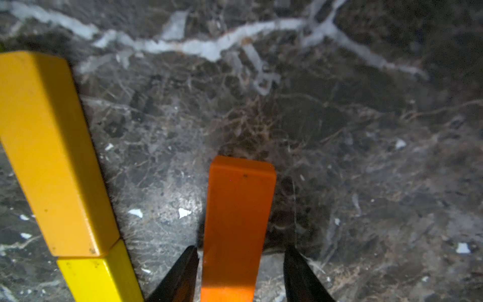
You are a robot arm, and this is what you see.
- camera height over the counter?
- Roughly 8.0 centimeters
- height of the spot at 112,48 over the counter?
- Roughly 0.0 centimeters
